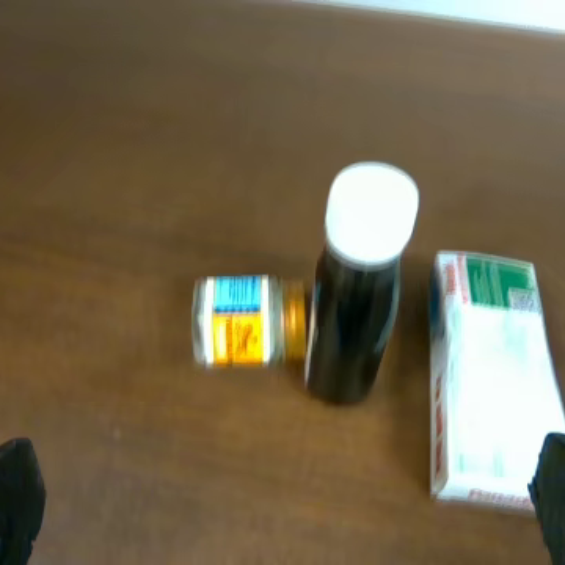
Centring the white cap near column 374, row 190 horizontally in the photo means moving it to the left.
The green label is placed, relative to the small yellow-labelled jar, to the right in this shot.
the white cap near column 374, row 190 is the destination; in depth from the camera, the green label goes closer
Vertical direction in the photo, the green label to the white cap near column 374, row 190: up.
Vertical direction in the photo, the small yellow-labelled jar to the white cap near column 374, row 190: up.
